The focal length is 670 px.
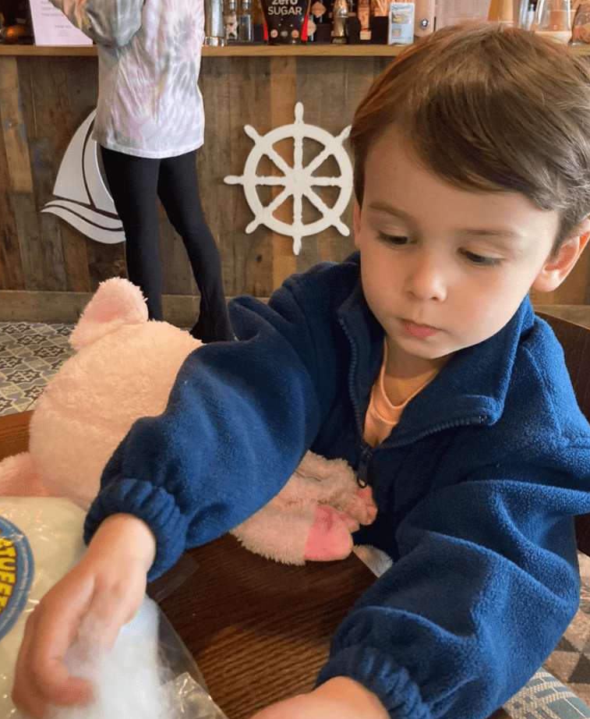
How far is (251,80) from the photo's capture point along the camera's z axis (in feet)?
7.63

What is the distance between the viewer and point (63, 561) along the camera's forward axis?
445 millimetres

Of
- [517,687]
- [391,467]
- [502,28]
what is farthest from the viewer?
[391,467]

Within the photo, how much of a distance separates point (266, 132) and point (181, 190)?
451 mm

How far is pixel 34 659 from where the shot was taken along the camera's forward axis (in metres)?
0.37

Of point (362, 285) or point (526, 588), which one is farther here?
point (362, 285)

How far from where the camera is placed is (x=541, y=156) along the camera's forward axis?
20.3 inches

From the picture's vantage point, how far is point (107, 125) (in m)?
1.96

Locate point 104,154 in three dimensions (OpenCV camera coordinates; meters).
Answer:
(-0.58, -0.62, 2.03)

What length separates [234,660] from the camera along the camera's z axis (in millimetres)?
489

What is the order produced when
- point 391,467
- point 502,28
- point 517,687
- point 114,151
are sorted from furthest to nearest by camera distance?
point 114,151 → point 391,467 → point 502,28 → point 517,687

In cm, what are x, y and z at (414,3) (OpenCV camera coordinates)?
(41, -123, 231)

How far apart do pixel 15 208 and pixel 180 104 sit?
36.9 inches

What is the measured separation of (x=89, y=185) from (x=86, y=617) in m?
2.31

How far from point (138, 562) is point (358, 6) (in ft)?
9.72

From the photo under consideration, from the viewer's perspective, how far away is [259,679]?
1.56ft

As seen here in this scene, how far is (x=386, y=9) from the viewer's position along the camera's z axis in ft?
7.70

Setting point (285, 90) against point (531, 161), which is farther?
point (285, 90)

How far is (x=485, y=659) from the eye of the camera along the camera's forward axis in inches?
16.6

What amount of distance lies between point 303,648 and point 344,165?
6.89ft

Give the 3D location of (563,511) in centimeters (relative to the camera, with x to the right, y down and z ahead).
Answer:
(21, 12, 52)

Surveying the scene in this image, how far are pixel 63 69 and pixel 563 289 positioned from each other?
6.53 feet

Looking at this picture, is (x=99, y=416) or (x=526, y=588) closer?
(x=526, y=588)
